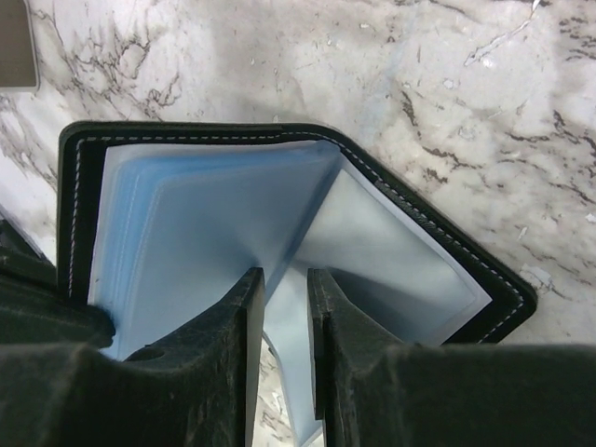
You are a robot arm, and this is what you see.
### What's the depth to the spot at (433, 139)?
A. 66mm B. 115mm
B.

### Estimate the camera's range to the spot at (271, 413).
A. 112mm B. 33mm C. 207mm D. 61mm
C.

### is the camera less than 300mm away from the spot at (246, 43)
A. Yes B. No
A.

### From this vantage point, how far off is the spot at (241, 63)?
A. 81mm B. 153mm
B.

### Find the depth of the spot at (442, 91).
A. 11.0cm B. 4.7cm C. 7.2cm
A.

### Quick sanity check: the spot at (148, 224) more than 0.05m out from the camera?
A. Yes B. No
A.

